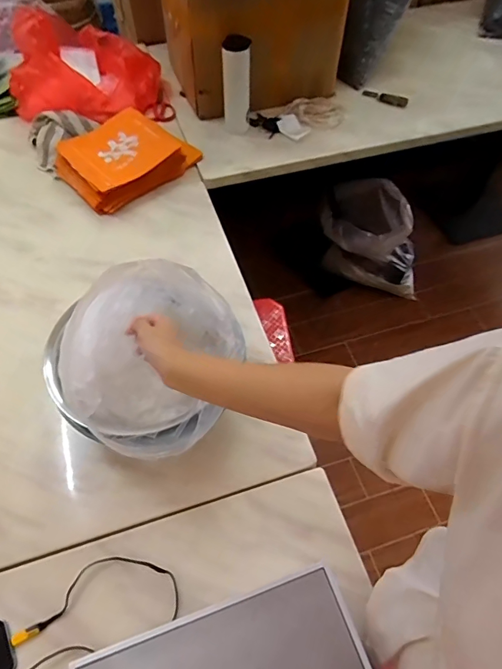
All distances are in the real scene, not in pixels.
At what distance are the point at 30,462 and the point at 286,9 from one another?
1.125 m

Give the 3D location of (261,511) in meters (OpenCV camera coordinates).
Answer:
(0.016, 0.286, 0.664)

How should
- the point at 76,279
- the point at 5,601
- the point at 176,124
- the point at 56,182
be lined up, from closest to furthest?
1. the point at 5,601
2. the point at 76,279
3. the point at 56,182
4. the point at 176,124

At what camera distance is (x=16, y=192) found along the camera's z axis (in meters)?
1.101

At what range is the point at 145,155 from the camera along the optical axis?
1.079 meters

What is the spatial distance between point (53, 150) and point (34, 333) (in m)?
0.553

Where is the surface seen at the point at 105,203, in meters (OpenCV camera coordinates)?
(-0.349, -0.310, 1.035)

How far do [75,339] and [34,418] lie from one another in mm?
274

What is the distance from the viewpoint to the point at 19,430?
0.719 meters

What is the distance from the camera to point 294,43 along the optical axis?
1141 mm

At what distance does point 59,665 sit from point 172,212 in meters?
0.905

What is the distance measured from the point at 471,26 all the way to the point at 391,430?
1996mm

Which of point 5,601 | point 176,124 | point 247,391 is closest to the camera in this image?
point 247,391

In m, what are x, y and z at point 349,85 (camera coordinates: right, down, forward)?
(0.312, -0.779, 1.392)

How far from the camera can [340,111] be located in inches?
51.17

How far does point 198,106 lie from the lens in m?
1.276

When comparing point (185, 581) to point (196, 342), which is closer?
point (185, 581)

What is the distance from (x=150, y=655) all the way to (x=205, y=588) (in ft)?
0.539

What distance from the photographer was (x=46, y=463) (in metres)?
0.691

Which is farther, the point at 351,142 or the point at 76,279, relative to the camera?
the point at 351,142

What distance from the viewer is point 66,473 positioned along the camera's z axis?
2.233 feet

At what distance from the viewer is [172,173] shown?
1.099 metres

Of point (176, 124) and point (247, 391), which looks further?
point (176, 124)
